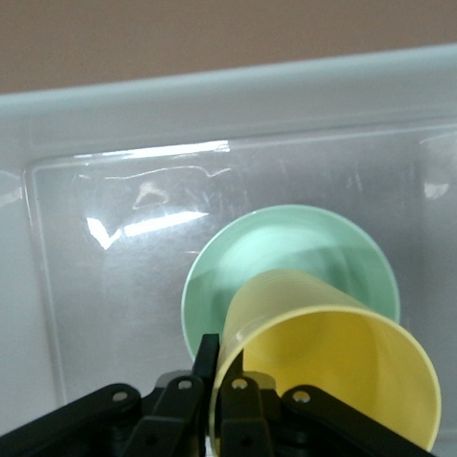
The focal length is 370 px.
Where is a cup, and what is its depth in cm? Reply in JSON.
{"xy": [302, 332], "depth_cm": 21.6}
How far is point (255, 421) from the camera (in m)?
0.092
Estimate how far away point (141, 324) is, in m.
0.256
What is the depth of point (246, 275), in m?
0.244
